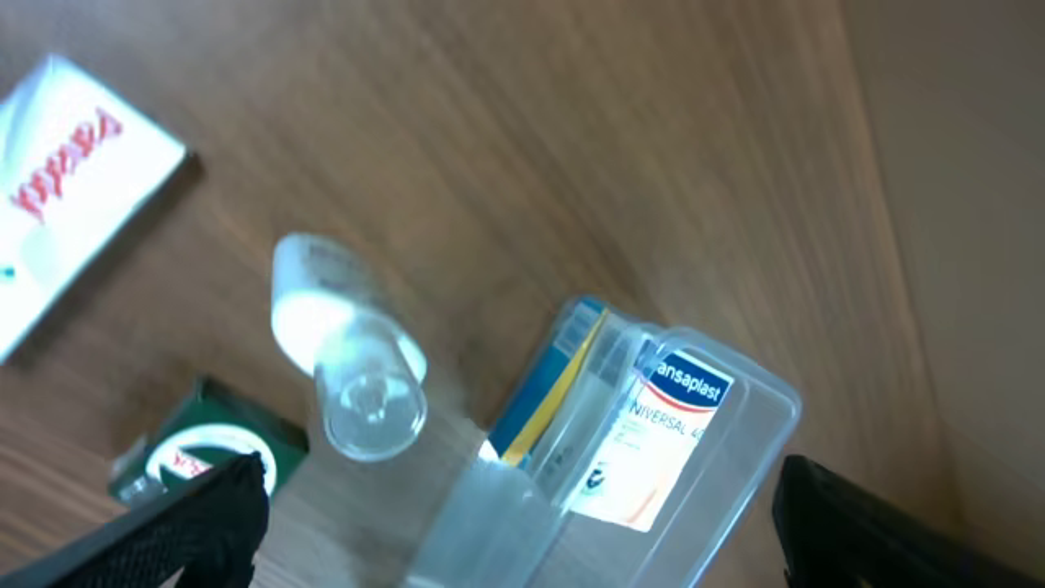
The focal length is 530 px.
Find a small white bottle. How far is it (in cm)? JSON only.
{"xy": [343, 340], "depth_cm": 17.4}
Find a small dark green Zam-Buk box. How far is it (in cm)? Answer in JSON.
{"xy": [219, 427], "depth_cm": 24.9}
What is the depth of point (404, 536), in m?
0.342
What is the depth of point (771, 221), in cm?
38.7
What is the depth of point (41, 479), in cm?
24.9
